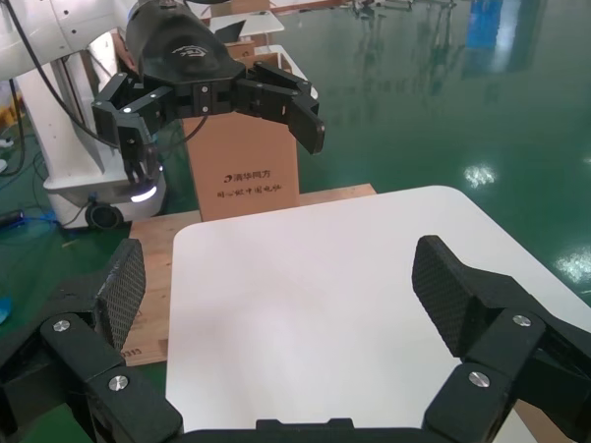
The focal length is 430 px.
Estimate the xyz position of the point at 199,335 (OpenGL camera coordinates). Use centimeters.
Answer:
(-11.2, -13.2, -48.6)

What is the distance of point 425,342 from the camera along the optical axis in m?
0.490

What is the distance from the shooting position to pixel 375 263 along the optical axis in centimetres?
60.1

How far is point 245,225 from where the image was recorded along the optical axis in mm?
673

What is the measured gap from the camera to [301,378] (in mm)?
443

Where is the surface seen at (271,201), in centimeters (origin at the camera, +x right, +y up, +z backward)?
(-6.7, 5.3, -116.9)

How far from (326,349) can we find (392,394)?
8.1 cm

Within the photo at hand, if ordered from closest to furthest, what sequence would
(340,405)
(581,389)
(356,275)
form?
(581,389) < (340,405) < (356,275)

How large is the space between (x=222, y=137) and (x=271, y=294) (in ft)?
1.962

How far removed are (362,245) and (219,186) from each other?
1.884 ft

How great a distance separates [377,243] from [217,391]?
0.324m

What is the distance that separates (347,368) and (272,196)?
2.463 feet

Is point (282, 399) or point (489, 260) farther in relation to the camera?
point (489, 260)

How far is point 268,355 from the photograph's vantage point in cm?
46.5

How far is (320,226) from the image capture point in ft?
2.212

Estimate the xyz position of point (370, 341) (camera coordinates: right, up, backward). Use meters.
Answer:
(0.082, -0.134, -0.486)

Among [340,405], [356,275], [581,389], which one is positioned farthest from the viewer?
[356,275]

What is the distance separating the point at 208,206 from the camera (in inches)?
44.70

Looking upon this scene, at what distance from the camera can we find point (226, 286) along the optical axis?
556 mm

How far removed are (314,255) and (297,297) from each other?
0.285 ft

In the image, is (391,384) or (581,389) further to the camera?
(391,384)

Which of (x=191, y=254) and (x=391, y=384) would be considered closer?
(x=391, y=384)

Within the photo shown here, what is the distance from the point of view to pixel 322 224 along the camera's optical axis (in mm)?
678
